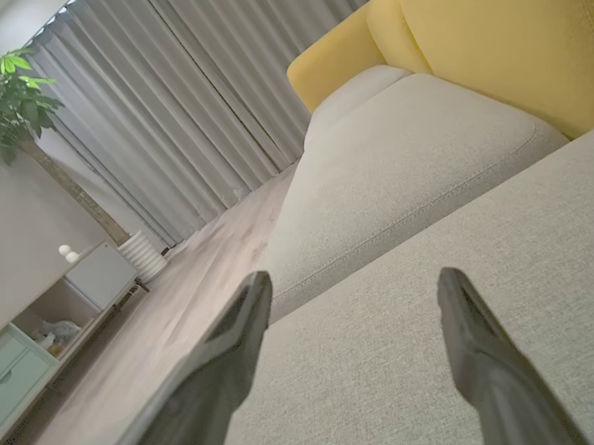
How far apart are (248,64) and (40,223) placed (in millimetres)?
1987

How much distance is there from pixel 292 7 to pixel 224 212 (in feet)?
6.02

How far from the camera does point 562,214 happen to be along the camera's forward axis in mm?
298

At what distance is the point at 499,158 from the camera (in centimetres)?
54.8

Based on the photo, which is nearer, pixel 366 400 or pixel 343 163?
pixel 366 400

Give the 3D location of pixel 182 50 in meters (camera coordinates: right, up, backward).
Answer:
(-0.916, 1.391, -3.568)

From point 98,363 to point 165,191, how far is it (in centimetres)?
193.0

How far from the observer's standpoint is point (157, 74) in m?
3.66

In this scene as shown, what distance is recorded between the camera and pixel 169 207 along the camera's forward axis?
407.3cm

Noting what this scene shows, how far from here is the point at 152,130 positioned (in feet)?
12.57

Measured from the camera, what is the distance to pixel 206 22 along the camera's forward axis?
3469 mm

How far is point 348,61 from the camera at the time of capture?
265.9 centimetres

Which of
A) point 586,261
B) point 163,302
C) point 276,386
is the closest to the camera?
point 586,261

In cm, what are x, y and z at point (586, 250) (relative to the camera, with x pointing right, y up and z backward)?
(19.1, -1.8, -25.0)

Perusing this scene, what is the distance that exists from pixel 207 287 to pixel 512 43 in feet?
6.36

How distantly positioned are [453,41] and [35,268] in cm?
298.7

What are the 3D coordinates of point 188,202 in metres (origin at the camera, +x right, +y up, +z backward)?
(-0.997, 0.177, -4.039)

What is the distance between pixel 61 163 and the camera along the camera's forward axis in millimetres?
3602

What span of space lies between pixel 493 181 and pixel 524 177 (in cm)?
15.1

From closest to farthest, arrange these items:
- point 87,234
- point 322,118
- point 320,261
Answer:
1. point 320,261
2. point 322,118
3. point 87,234

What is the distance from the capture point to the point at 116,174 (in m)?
4.00

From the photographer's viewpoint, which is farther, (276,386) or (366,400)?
(276,386)

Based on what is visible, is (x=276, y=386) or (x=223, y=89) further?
(x=223, y=89)
